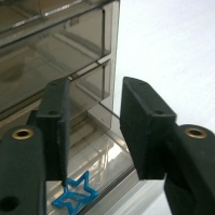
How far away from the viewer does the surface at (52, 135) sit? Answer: Depth: 7.3 cm.
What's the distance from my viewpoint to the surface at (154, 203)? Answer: I'd say 15.2 cm.
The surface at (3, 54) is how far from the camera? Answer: I'd say 8.9 cm.
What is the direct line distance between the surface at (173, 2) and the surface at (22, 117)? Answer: I'd say 34.5 cm.
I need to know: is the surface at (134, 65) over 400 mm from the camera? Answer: no
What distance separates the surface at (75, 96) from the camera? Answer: Depth: 13.8 cm.
